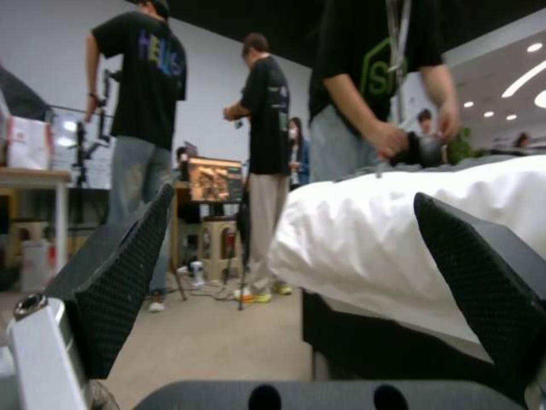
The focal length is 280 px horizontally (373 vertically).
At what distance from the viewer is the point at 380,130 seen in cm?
82.2

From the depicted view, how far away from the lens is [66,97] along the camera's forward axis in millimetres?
3643

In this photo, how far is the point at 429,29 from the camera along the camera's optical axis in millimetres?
980

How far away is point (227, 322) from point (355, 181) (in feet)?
3.568

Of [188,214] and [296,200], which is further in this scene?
[188,214]

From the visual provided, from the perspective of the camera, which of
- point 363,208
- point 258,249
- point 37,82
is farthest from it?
point 37,82

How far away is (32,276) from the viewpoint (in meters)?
1.995

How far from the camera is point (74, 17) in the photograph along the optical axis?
12.215ft

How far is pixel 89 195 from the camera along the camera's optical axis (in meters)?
2.943

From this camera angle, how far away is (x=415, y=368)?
52.0 cm

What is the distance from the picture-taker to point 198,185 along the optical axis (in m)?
2.153

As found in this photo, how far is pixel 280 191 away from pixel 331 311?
3.760 ft

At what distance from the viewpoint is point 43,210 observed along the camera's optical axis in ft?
9.509

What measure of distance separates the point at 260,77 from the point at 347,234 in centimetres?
140.0

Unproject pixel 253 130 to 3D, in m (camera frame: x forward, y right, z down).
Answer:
(1.830, -0.134, -0.371)

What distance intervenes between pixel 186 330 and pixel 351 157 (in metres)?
1.015

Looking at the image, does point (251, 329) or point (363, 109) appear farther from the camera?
point (251, 329)

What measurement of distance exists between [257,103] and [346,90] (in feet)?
3.102

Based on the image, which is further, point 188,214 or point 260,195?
point 188,214

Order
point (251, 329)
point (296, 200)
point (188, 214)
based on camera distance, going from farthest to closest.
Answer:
point (188, 214), point (251, 329), point (296, 200)

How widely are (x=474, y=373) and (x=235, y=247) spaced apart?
1.918m

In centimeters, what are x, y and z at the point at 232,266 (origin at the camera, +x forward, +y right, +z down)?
(222.0, -33.1, 36.3)

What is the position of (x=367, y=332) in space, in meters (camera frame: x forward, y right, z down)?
(0.604, 0.202, 0.207)
